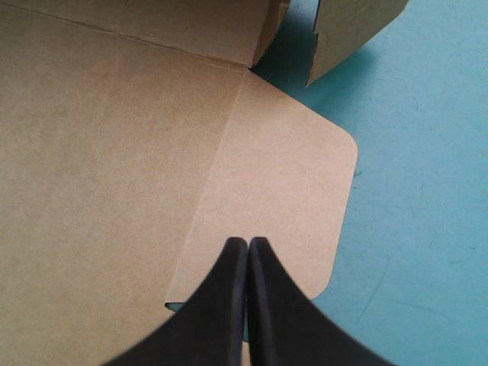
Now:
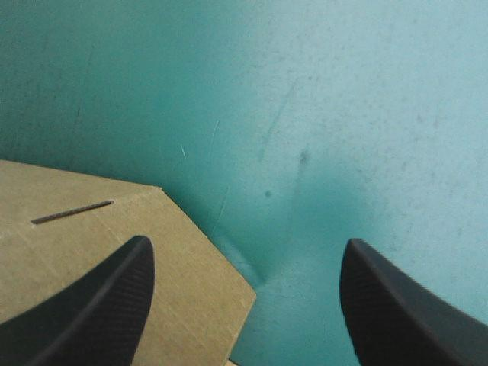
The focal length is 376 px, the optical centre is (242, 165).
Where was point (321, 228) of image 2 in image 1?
[418, 31]
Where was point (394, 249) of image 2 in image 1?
[479, 52]
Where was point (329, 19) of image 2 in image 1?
out of view
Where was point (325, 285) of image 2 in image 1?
[419, 73]
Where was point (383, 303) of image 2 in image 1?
on the gripper
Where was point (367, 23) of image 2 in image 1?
out of view
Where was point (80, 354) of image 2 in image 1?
on the gripper
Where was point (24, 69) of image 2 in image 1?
out of view
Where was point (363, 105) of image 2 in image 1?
out of view
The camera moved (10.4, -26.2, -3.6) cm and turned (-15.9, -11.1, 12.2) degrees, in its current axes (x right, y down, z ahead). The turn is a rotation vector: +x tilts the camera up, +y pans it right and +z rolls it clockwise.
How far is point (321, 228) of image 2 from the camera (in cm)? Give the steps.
In image 1: (418, 31)
Lens distortion: small
Corrected for the turn = (418, 31) rotated by (15.9, 11.1, -12.2) degrees = (504, -190)
Parallax in y = -190 - 228 = -418 px
Pixels from centre = -190 - 165 = -355 px
Depth = (focal length × move down - pixels from centre × move ahead) / parallax = (376 × (-26.2) - (-355) × (-3.6)) / (-418) = (-9851.2 - 1278) / (-418) = -11129.2 / (-418) = 26.6 cm
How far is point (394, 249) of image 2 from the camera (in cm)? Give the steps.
In image 1: (479, 52)
Lens distortion: small
Corrected for the turn = (479, 52) rotated by (15.9, 11.1, -12.2) degrees = (599, -188)
Parallax in y = -188 - 249 = -437 px
Pixels from centre = -188 - 165 = -353 px
Depth = (focal length × move down - pixels from centre × move ahead) / parallax = (376 × (-26.2) - (-353) × (-3.6)) / (-437) = (-9851.2 - 1270.8) / (-437) = -11122 / (-437) = 25.5 cm
